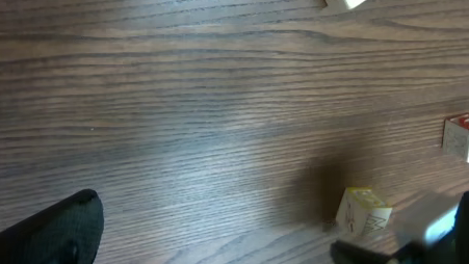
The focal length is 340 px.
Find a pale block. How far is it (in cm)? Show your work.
Pixel: (363, 212)
Endpoints: (340, 205), (387, 220)
Apparent span = sqrt((387 - 340)^2 + (220 - 205)^2) = 49 px
True span: about 3.9 cm
Depth = focal length * true span / apparent span = 340 * 3.9 / 49 = 27.1 cm
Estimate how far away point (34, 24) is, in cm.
17.4
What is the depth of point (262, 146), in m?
0.24
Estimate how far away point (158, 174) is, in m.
0.22
